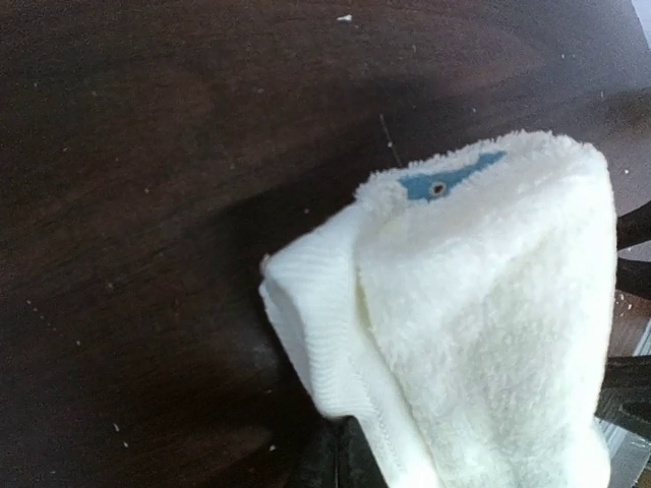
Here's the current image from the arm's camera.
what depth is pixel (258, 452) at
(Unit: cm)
8.8 centimeters

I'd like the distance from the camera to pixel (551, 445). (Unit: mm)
67 millimeters

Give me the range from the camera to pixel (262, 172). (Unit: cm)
8.5 centimeters

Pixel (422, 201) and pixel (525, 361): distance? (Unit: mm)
45 millimeters

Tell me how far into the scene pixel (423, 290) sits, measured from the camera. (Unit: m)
0.068 meters

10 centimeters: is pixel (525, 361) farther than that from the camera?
no

